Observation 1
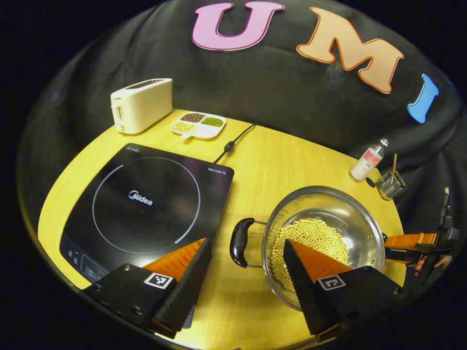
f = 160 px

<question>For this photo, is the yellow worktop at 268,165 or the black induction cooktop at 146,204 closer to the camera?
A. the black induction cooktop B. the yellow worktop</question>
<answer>A</answer>
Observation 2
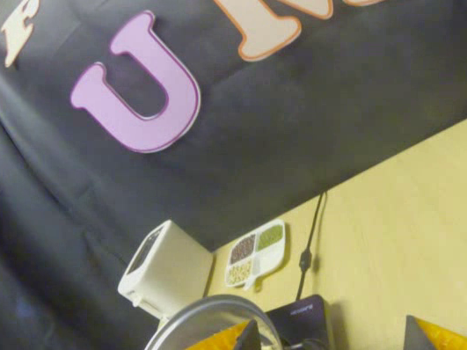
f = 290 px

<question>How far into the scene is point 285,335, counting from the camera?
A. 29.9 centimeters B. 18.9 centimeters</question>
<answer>A</answer>
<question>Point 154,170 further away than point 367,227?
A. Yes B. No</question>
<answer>A</answer>
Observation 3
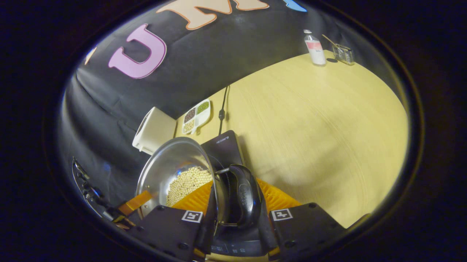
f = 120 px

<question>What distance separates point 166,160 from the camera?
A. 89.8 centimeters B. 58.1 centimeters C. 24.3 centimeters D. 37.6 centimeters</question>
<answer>C</answer>
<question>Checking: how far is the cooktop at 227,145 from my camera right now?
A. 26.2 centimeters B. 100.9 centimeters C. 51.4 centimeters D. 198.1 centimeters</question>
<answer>A</answer>
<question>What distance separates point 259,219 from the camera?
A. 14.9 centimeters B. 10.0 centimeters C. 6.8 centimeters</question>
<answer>C</answer>
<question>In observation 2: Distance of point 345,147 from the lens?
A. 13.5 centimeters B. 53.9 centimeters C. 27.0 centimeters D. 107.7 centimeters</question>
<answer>B</answer>
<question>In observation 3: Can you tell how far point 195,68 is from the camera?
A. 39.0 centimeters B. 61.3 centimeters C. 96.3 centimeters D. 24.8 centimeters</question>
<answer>A</answer>
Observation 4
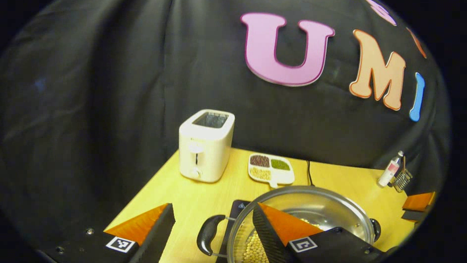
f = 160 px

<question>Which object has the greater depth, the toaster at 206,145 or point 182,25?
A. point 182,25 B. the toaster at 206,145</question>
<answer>A</answer>
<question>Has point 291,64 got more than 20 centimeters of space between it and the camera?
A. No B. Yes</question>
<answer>B</answer>
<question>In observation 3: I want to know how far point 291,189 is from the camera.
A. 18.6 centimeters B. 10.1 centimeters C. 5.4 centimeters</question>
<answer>A</answer>
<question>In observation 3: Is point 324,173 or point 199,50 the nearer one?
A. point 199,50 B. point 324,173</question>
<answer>B</answer>
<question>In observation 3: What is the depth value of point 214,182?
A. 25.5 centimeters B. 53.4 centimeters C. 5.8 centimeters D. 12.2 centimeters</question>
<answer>D</answer>
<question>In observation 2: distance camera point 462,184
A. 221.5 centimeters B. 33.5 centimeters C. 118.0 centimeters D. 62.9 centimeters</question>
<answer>B</answer>
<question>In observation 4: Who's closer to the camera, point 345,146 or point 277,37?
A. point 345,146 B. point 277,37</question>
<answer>B</answer>
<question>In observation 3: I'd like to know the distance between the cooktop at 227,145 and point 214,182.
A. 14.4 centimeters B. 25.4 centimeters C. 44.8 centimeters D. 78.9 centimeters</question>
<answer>A</answer>
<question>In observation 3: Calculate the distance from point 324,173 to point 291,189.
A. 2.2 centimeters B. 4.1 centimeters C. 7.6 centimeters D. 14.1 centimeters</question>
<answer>C</answer>
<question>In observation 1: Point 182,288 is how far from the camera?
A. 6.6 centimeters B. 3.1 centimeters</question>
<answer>A</answer>
